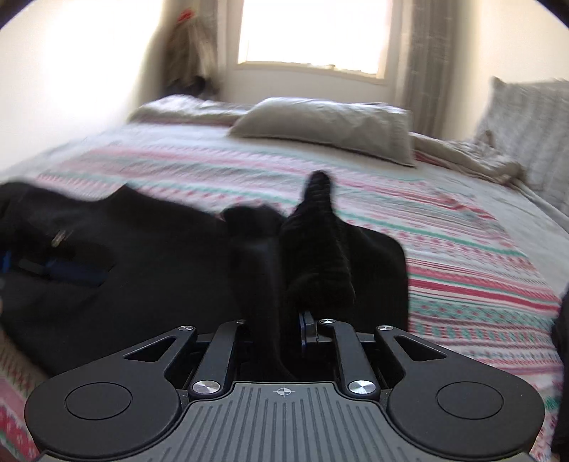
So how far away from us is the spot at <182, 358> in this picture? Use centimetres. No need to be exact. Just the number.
7
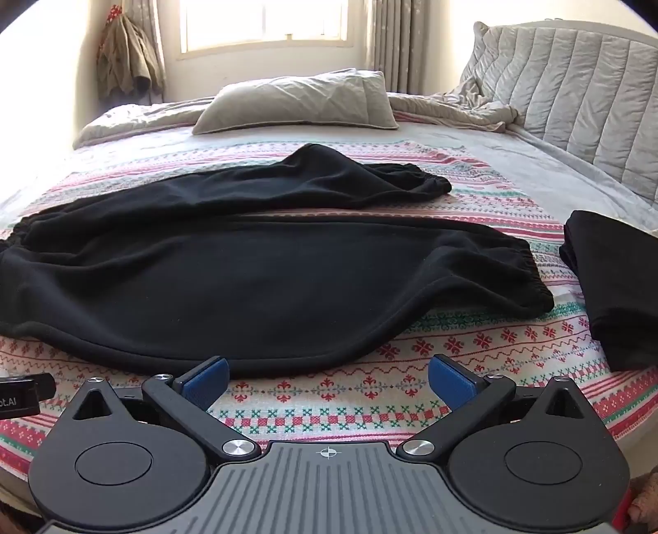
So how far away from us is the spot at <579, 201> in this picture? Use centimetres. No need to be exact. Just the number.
52
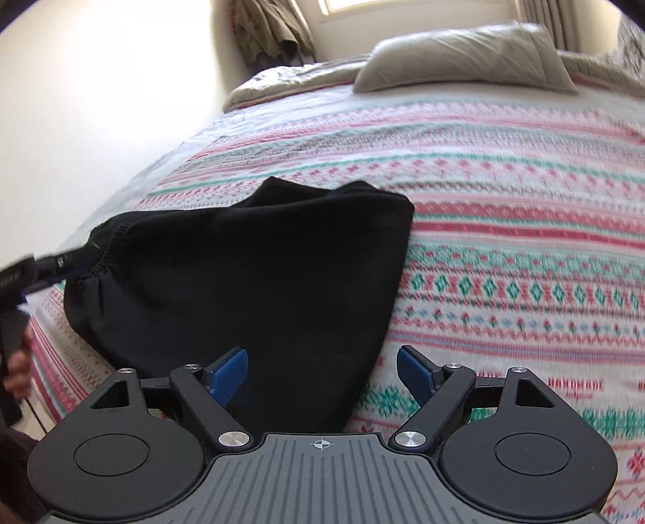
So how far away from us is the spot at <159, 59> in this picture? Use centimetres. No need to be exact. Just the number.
130
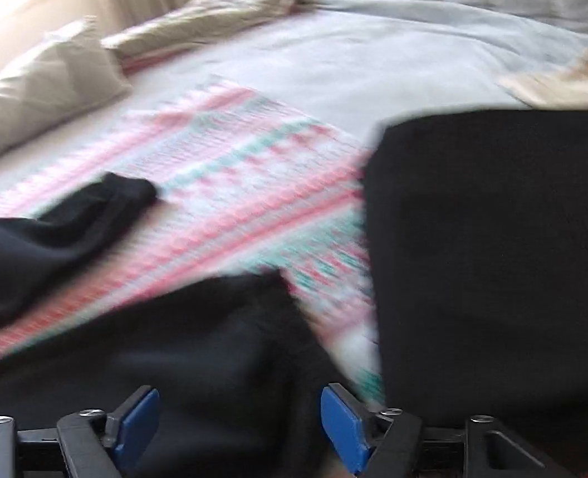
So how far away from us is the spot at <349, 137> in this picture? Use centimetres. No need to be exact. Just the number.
42
